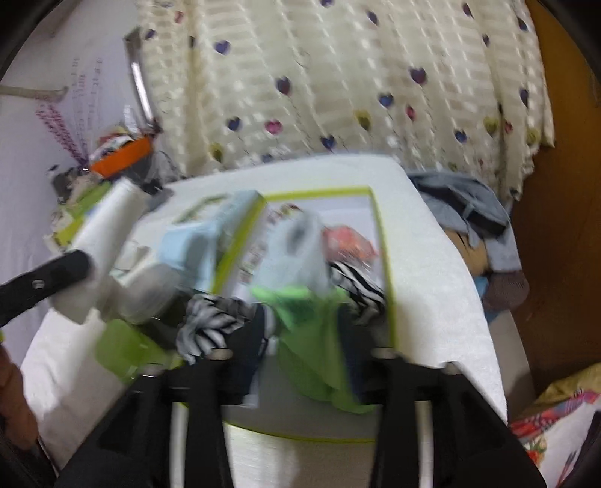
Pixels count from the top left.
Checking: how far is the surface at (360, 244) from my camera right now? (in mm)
214mm
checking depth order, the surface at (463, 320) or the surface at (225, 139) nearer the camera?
the surface at (463, 320)
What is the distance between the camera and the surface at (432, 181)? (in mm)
537mm
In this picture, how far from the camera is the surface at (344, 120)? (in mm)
605mm
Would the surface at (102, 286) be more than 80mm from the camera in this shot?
yes
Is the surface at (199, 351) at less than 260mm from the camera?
yes
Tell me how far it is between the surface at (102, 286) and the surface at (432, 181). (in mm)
687mm
